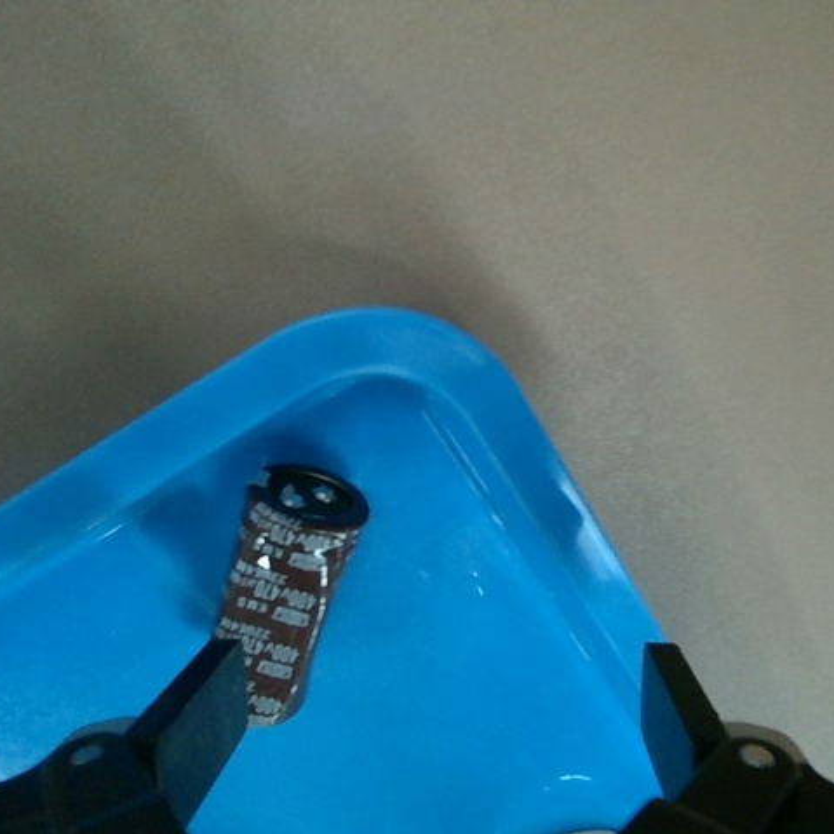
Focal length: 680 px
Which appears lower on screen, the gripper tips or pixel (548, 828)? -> pixel (548, 828)
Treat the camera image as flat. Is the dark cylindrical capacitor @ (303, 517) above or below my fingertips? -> above
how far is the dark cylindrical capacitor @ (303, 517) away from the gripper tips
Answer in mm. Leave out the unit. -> 52
